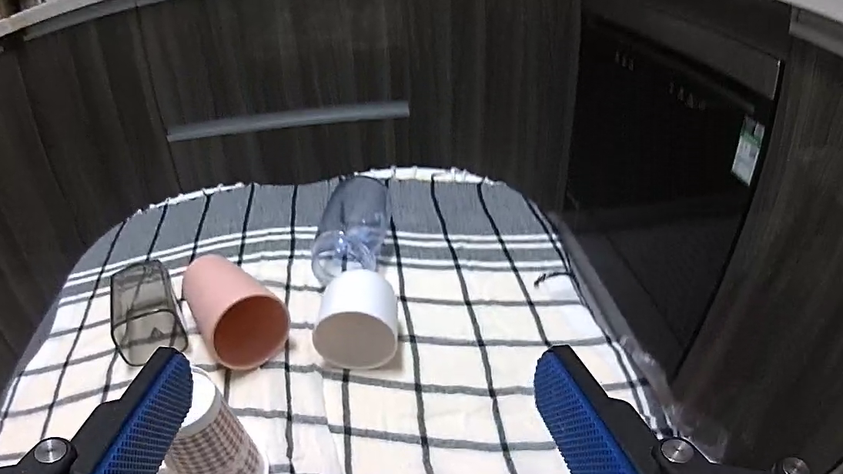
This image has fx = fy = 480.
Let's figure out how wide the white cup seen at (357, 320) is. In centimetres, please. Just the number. 6.1
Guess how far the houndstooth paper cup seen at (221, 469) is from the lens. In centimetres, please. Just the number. 25.9
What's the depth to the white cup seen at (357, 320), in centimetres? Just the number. 35.5
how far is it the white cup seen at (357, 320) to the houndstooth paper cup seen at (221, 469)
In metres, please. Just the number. 0.151
